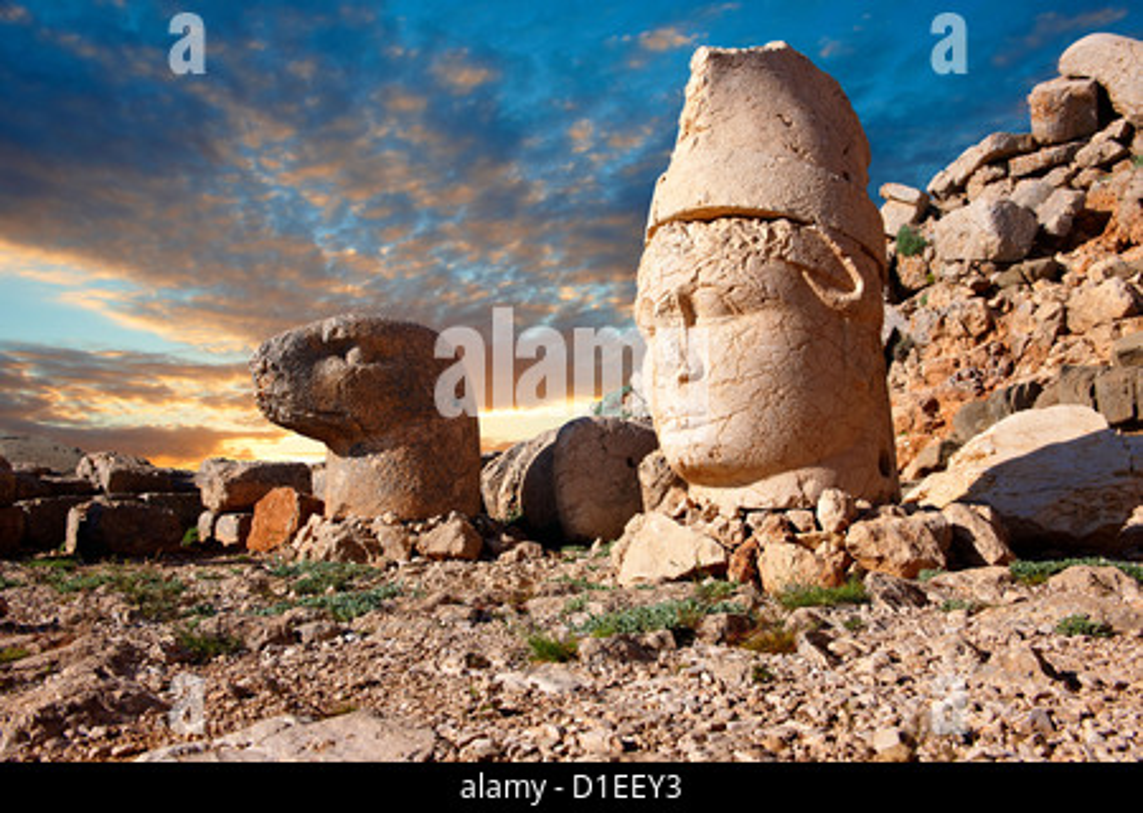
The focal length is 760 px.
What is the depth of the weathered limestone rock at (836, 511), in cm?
485.5
